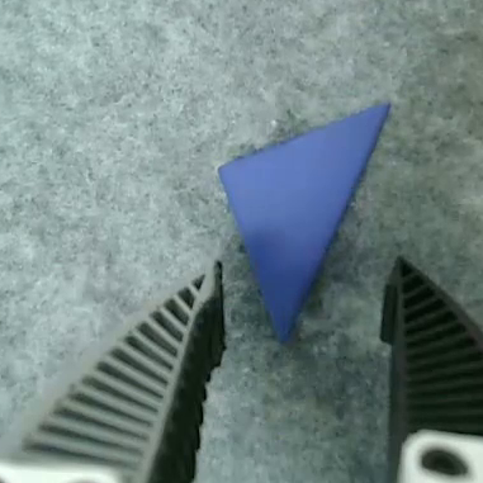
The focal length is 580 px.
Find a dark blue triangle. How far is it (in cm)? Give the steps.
Location: (298, 203)
Edges: (220, 170), (340, 224)
Size in pixels = √((340 - 220)² + (224 - 170)²) = 132 px
Physical size ≈ 2.9 cm
Distance = focal length · physical size / size in pixels = 580 · 2.9 / 132 = 12.7 cm
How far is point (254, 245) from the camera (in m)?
0.13
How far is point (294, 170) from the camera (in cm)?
12.6
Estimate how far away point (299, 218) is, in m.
0.13
